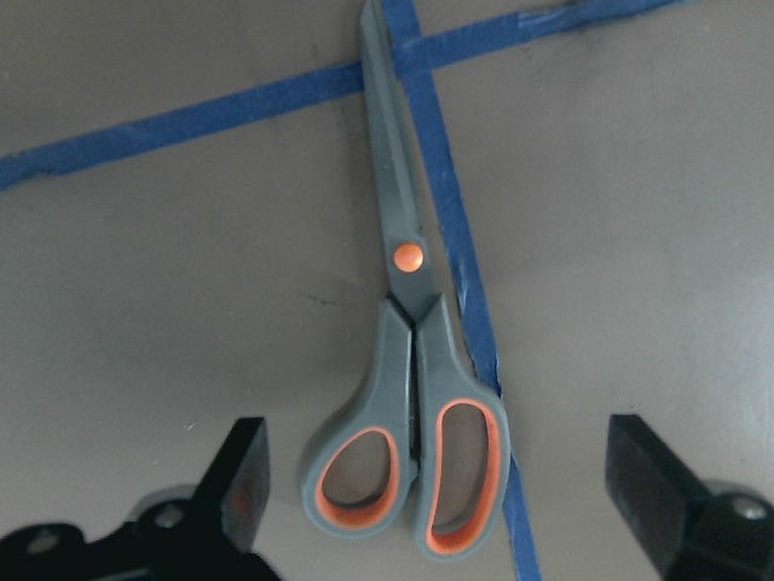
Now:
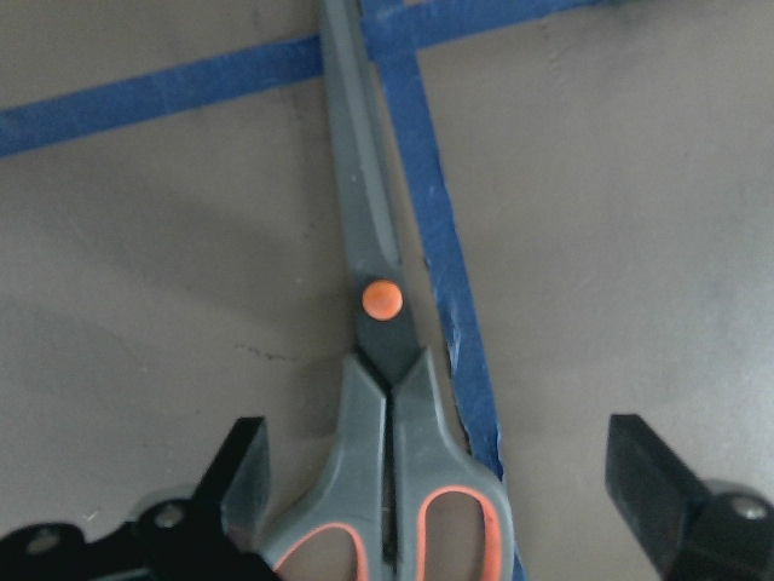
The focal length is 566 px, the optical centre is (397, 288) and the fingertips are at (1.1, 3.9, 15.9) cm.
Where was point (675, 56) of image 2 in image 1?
[627, 68]
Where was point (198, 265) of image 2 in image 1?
[271, 235]
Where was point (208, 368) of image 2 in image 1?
[278, 312]
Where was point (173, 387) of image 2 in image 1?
[252, 327]
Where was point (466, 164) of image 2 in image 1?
[469, 154]
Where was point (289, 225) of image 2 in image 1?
[338, 203]
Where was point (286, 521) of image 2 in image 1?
[337, 425]
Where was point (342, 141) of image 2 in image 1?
[378, 139]
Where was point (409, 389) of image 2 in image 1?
[429, 325]
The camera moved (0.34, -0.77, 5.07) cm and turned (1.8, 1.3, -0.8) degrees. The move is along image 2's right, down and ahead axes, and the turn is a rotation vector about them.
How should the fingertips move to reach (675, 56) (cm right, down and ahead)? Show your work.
In image 1: (627, 68)
Lens distortion: small
Without the rotation = (627, 68) rotated by (-1.8, -1.3, 0.8) degrees = (612, 93)
Parallax in x = 612 - 675 = -63 px
Pixels from centre = 612 - 397 = 215 px
Depth = (focal length · move right - pixels from centre · move ahead) / parallax = (566 · 0.34 - 215 · 5.07) / (-63) = (192.44 - 1090.05) / (-63) = -897.61 / (-63) = 14.2 cm
Right of the camera = (x - centre x) · depth / focal length = (675 - 397) · 14.2 / 566 = 7.0 cm
Down from the camera = (y - centre y) · depth / focal length = (56 - 288) · 14.2 / 566 = -5.8 cm
From the fingertips = (right, down, depth) - fingertips = (7.0, -5.8, 14.2) - (1.1, 3.9, 15.9) = (5.9, -9.7, -1.7) cm
Between the fingers? no
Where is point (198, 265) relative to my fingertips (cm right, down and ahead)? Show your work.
In image 1: (271, 235)
Lens distortion: small
Without the rotation = (271, 235) rotated by (-1.8, -1.3, 0.8) degrees = (258, 251)
Parallax in x = 258 - 198 = 60 px
Pixels from centre = 258 - 397 = -139 px
Depth = (focal length · move right - pixels from centre · move ahead) / parallax = (566 · 0.34 - (-139) · 5.07) / 60 = (192.44 - (-704.73)) / 60 = 897.17 / 60 = 15.0 cm
Right of the camera = (x - centre x) · depth / focal length = (198 - 397) · 15.0 / 566 = -5.3 cm
Down from the camera = (y - centre y) · depth / focal length = (265 - 288) · 15.0 / 566 = -0.6 cm
From the fingertips = (right, down, depth) - fingertips = (-5.3, -0.6, 15.0) - (1.1, 3.9, 15.9) = (-6.4, -4.5, -0.9) cm
Between the fingers? no
